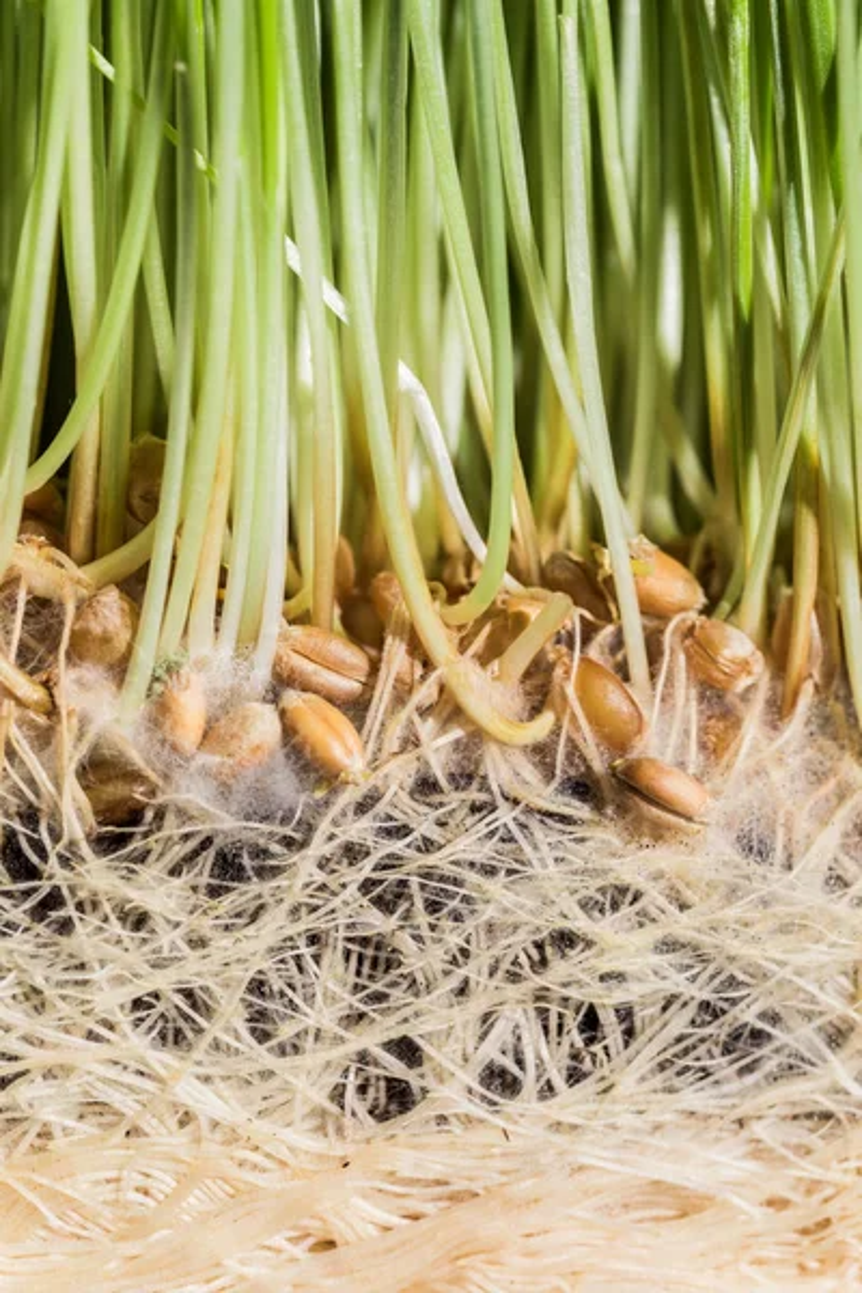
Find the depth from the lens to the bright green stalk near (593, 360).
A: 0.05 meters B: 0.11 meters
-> B
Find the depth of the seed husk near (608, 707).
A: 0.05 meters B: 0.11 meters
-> B
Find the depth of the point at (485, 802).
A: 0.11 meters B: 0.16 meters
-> A
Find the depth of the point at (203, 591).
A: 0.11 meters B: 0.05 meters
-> A
